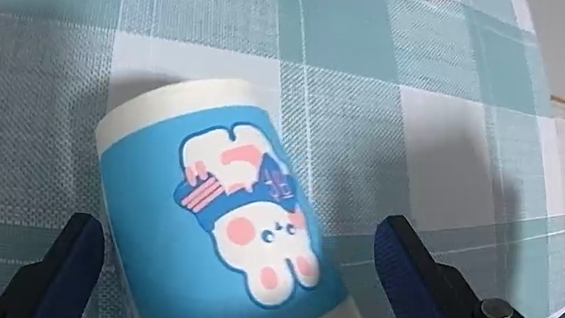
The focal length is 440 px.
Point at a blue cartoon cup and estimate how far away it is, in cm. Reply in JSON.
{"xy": [243, 316], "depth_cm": 8.5}
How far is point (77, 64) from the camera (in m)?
0.146
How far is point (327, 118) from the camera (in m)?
0.184
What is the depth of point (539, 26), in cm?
50.3
